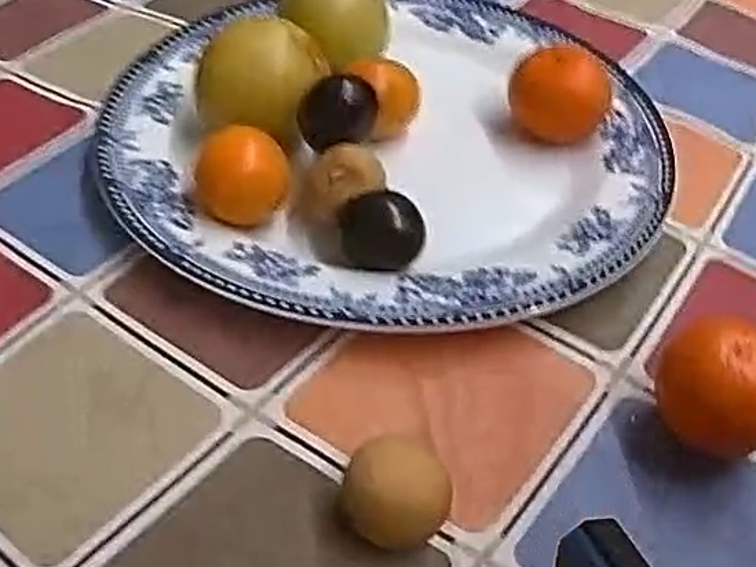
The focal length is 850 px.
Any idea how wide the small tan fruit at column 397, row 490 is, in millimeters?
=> In reality, the small tan fruit at column 397, row 490 is 27mm wide.
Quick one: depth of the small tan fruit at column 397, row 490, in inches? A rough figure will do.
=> The small tan fruit at column 397, row 490 is at a depth of 7in.
